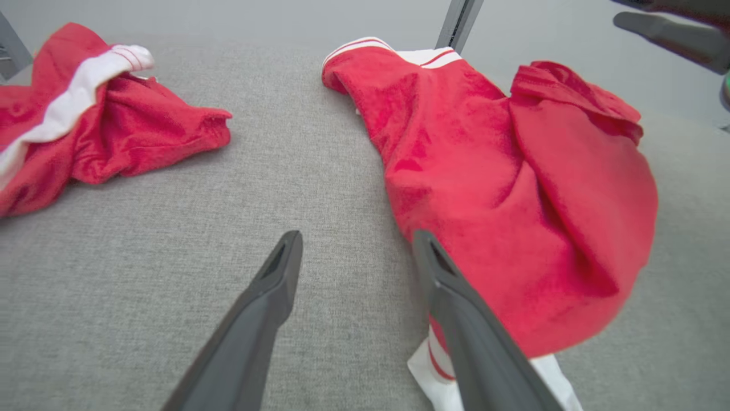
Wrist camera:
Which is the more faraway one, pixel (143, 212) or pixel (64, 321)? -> Pixel (143, 212) sits farther back.
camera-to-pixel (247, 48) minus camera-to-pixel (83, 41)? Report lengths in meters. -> Looks like 0.119 metres.
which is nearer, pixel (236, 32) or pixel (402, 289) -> Pixel (402, 289), by the look of it.
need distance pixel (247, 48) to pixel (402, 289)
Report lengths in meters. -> Somewhere around 0.301 metres.
